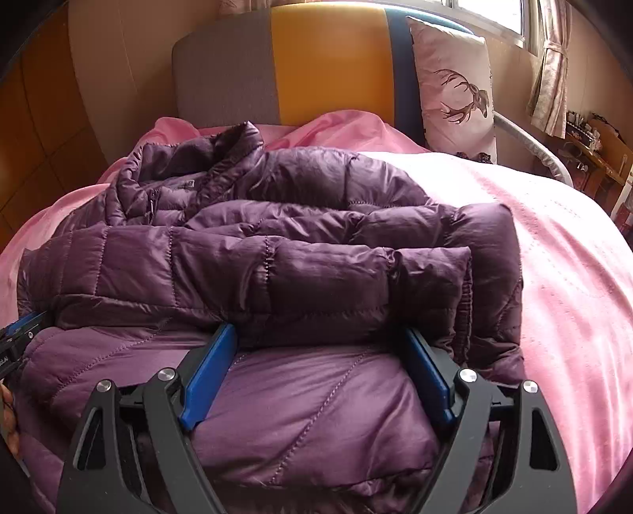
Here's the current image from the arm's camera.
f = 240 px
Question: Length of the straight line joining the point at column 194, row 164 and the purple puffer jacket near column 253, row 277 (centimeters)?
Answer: 20.5

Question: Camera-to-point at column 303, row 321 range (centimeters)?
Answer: 10.1

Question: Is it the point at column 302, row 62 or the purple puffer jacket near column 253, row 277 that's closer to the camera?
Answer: purple puffer jacket near column 253, row 277

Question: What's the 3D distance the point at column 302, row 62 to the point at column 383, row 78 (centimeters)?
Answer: 27.1

